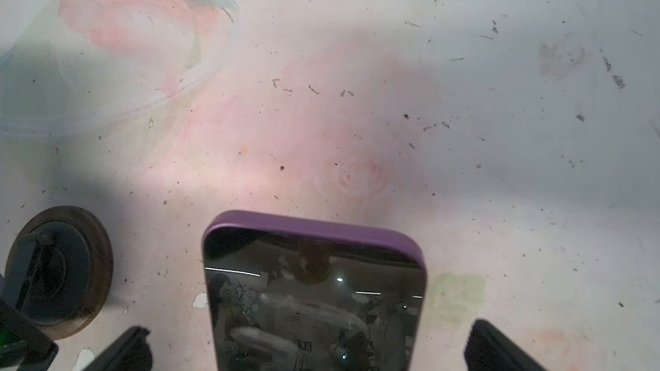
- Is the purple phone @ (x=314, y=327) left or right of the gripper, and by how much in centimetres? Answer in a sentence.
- To line the gripper up with the purple phone @ (x=314, y=327), it needs to move 0.5cm to the right.
